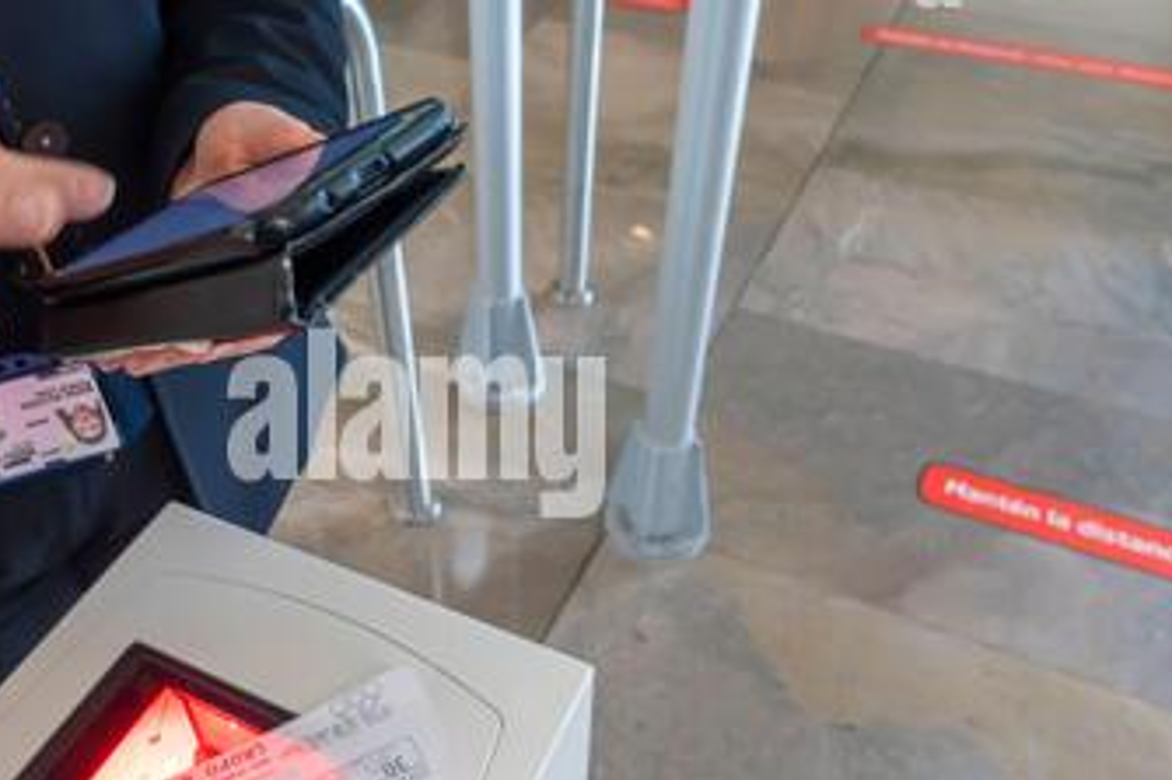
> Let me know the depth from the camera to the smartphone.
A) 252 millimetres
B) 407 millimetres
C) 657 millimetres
C
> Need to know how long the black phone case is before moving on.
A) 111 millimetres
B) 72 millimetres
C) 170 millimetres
C
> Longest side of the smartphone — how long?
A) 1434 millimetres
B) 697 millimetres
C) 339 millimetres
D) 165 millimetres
D
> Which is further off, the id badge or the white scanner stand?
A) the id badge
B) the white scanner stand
A
